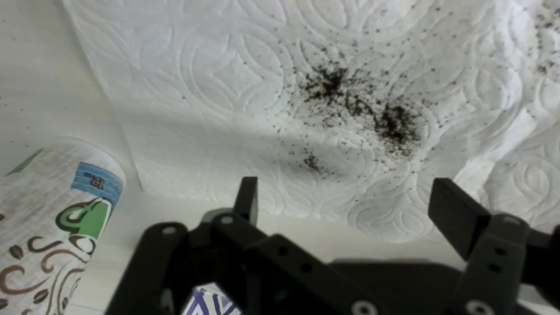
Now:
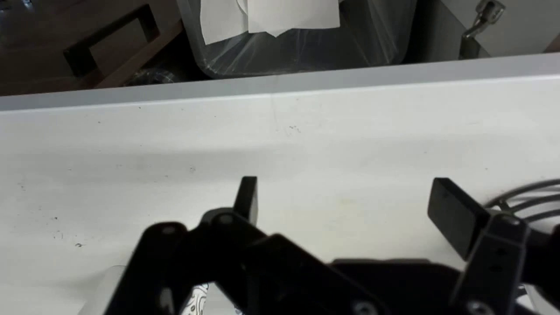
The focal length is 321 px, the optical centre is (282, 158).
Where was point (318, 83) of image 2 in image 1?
out of view
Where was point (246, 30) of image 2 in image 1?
out of view
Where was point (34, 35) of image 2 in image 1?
out of view
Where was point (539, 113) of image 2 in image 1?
out of view
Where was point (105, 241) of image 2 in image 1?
out of view
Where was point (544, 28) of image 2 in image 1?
out of view
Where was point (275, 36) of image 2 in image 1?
out of view
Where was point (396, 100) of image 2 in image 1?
out of view
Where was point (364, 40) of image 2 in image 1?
out of view
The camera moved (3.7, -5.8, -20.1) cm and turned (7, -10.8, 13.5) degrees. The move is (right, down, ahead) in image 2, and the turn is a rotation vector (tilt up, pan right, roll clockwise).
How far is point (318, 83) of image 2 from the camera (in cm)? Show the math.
Same point in image 1: out of view, so can't triangulate
Depth ~ 28.4 cm
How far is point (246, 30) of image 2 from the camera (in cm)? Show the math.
Same point in image 1: out of view, so can't triangulate
Depth ~ 64.9 cm
